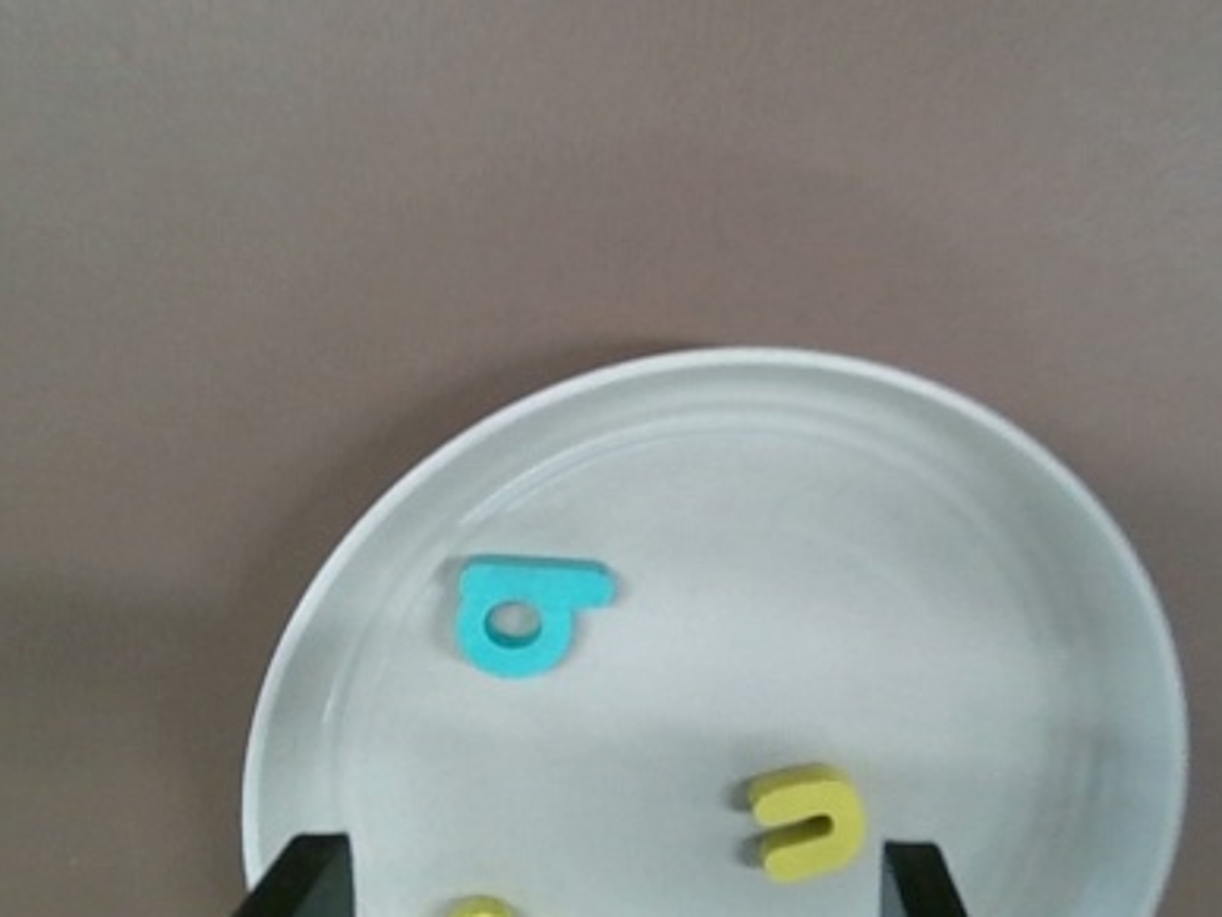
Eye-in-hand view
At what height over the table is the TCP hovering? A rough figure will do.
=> About 108 mm.
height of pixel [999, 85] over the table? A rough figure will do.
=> About 0 mm.
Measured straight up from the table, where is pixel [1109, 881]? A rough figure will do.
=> About 19 mm.
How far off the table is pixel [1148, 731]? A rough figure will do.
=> About 21 mm.
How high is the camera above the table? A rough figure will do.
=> About 256 mm.
